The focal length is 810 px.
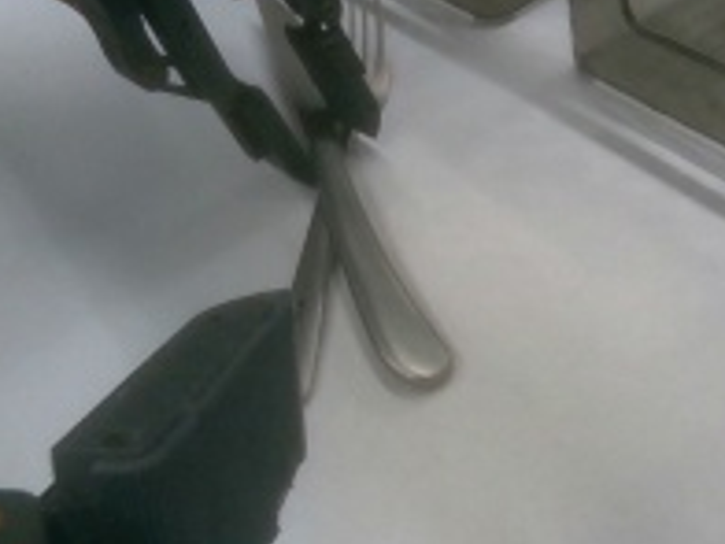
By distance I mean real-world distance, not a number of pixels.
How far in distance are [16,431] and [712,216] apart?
214mm

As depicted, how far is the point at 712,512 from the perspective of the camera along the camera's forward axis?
0.173 meters

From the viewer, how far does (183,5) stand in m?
0.240

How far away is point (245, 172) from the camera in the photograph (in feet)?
1.008

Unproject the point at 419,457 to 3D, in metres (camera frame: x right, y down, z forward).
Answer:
(0.015, 0.047, 0.205)

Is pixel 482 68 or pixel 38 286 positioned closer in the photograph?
pixel 38 286

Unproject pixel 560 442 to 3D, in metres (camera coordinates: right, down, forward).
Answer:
(0.050, 0.043, 0.197)

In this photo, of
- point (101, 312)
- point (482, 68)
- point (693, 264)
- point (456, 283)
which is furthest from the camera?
point (482, 68)

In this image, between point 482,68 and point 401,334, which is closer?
point 401,334

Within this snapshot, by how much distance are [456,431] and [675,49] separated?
141 millimetres

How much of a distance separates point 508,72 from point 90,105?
17.7 centimetres

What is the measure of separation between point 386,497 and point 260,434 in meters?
0.121

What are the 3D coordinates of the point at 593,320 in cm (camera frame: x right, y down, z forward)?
(6.5, 1.4, 22.0)

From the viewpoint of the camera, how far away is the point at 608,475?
18.7 centimetres

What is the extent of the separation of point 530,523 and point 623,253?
3.54 inches

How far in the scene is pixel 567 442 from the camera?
196mm

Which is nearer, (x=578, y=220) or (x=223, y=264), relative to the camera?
(x=578, y=220)

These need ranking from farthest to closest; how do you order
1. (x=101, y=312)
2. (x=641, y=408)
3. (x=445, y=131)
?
(x=445, y=131) > (x=101, y=312) > (x=641, y=408)

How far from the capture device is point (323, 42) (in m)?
0.274

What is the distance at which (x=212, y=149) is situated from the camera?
32.2 centimetres

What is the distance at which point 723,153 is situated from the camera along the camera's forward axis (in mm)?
252

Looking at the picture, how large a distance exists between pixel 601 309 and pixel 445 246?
5.6 centimetres

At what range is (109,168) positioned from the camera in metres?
0.331
